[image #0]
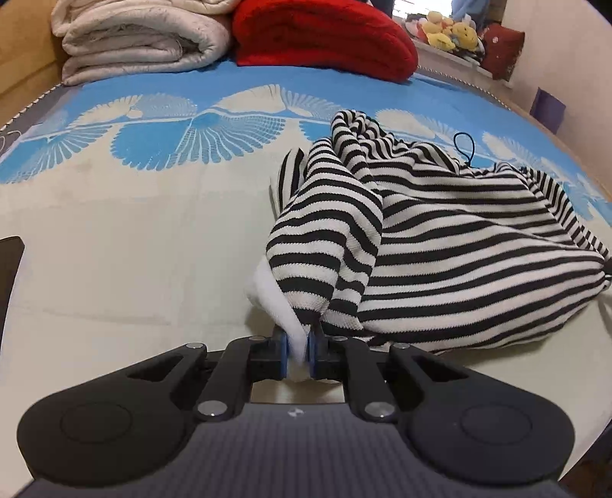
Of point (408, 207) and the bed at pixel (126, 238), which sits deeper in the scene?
The bed at pixel (126, 238).
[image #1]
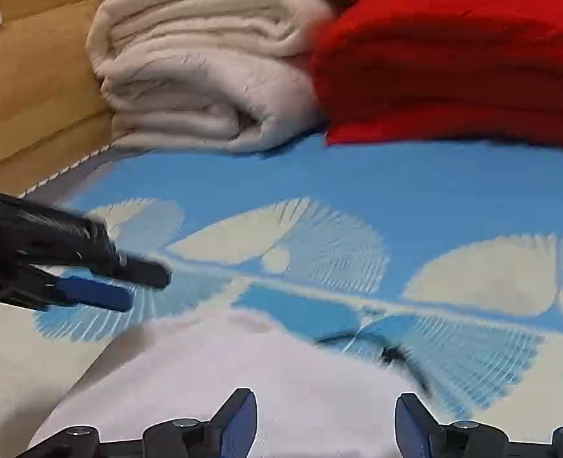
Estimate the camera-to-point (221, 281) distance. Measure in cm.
Approximately 49.7 cm.
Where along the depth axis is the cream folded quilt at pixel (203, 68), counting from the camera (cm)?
Approximately 88.3 cm.
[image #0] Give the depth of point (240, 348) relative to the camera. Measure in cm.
Approximately 9.4 cm.
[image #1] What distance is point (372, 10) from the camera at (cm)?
Approximately 72.6 cm.
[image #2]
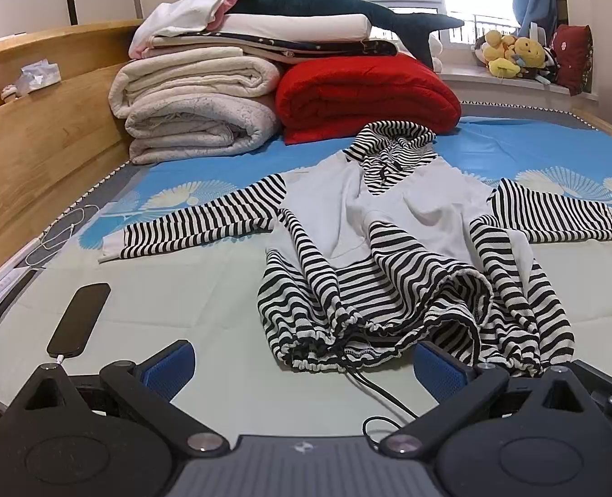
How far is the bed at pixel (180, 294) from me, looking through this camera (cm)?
Approximately 48.5 cm.
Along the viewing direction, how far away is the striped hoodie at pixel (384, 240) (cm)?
Approximately 46.1 cm.
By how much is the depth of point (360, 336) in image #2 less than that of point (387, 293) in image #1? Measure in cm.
6.2 cm.
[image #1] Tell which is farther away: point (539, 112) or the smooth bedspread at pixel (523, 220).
Point (539, 112).
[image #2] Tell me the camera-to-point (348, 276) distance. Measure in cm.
Approximately 46.4 cm.
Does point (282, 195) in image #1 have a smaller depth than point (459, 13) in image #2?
Yes.
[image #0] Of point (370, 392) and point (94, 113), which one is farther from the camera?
Point (94, 113).
